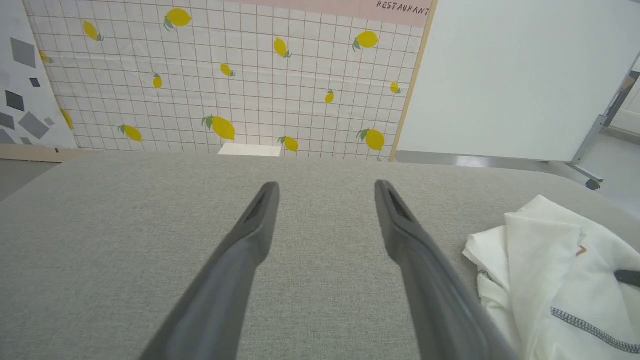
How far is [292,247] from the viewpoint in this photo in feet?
0.936

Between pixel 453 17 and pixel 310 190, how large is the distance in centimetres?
99.3

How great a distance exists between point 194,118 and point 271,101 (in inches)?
11.83

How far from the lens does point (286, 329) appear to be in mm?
213

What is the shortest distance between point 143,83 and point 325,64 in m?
0.637

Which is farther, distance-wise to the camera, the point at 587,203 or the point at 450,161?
the point at 450,161

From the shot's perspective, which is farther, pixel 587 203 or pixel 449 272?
pixel 587 203

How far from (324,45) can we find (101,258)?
2.645 ft

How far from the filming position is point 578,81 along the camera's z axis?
1094 millimetres

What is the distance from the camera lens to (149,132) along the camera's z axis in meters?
0.941

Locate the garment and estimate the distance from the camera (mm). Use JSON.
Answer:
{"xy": [559, 270], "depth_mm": 225}

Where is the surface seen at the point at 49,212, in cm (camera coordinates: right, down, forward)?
(-34.8, 5.3, 30.1)

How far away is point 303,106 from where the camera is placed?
923 millimetres

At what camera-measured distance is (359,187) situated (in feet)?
1.314

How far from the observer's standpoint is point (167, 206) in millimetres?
324

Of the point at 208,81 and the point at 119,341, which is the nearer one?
the point at 119,341

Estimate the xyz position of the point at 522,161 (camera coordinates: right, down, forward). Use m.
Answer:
(1.179, -0.058, 1.382)

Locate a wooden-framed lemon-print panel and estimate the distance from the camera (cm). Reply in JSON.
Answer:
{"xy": [225, 75], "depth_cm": 84.8}

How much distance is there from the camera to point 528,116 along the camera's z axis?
1179 mm
